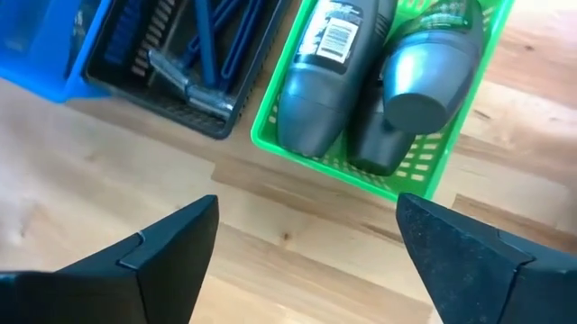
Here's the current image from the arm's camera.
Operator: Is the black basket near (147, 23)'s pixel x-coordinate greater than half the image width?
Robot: no
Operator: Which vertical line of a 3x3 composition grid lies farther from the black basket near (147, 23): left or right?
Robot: right
